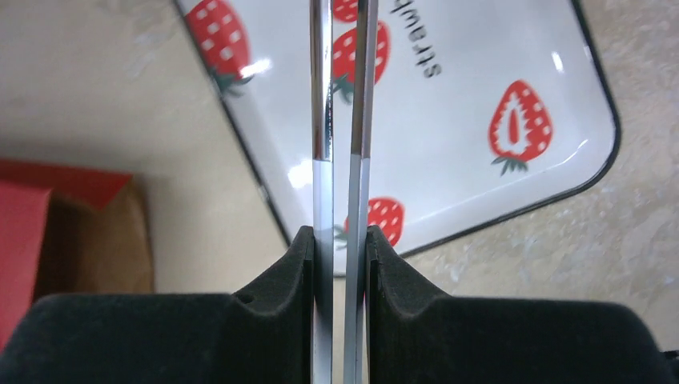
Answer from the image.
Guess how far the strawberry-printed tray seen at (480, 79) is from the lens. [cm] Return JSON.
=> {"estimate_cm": 25.9}
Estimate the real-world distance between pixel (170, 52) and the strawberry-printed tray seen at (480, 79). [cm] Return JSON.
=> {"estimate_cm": 25.4}
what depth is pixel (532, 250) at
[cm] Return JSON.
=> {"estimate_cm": 27.9}
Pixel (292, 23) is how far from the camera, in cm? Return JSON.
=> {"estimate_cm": 27.0}
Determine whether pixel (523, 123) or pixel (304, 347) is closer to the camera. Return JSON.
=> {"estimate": "pixel (304, 347)"}
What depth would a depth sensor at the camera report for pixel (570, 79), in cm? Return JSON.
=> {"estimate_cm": 25.0}
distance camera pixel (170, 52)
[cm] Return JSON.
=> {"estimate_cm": 28.9}
